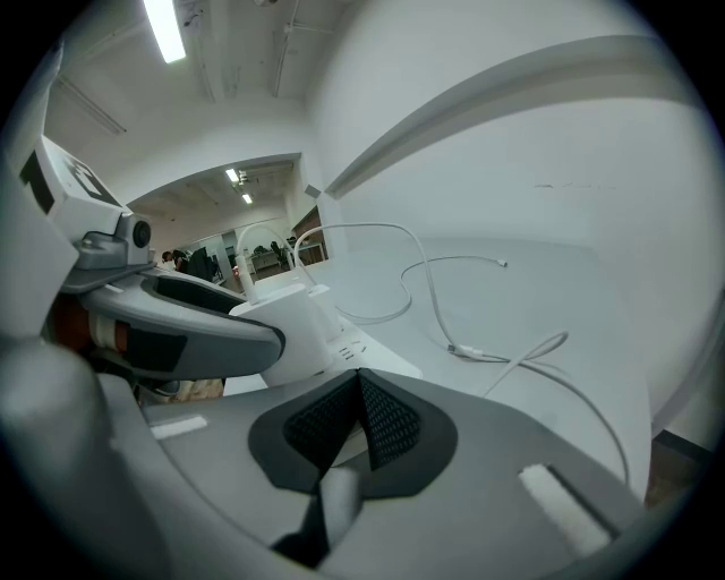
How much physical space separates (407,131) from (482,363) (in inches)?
53.53

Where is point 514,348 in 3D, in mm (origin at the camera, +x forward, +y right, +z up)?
(137, 157, -63)

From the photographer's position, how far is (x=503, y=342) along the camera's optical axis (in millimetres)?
150

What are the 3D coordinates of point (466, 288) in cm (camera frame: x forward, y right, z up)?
(28.9, 19.0, -0.1)

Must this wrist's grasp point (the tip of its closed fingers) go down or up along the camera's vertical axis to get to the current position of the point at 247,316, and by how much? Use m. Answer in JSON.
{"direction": "up", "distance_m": 0.036}

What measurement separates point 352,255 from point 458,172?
75.4 cm

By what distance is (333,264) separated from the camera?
76.1 centimetres

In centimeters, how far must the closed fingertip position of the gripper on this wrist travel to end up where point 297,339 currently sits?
4.2

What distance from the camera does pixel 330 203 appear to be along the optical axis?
2.35 m

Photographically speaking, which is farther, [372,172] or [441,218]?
[372,172]

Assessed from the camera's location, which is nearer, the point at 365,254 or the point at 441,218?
the point at 365,254

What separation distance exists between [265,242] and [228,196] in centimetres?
206.0

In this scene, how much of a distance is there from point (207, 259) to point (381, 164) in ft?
8.09

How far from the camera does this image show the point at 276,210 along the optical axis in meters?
5.20

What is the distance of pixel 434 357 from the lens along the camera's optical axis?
0.531 feet

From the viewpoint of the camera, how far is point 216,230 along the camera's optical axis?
4.50 metres

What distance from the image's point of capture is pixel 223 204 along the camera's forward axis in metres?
4.36

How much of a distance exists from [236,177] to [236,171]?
0.30 metres

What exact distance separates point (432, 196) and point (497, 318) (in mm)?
1046

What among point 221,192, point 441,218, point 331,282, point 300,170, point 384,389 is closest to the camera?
point 384,389

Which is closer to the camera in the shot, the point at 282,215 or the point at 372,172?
the point at 372,172

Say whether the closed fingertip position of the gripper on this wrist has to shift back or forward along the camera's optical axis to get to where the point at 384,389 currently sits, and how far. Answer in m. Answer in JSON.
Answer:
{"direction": "back", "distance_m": 0.027}

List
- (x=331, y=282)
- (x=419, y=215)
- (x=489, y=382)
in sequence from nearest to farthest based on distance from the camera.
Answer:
1. (x=489, y=382)
2. (x=331, y=282)
3. (x=419, y=215)

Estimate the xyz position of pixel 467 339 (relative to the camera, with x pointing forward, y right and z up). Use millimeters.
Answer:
(173, 118, -59)

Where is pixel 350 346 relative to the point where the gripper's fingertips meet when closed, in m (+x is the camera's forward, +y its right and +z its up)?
(0.051, -0.005, -0.003)

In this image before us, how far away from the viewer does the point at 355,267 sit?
2.025 ft

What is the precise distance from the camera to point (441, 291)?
0.30 meters
